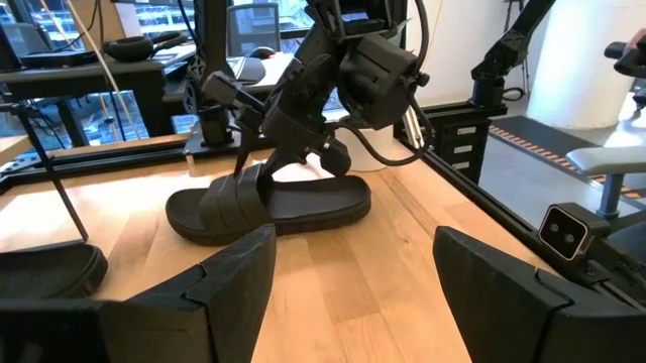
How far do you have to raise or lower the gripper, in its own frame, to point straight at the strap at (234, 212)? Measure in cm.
10.2 down
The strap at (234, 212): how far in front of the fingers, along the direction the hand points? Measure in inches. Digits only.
9.7
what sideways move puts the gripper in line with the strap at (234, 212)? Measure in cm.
11.6 to the left
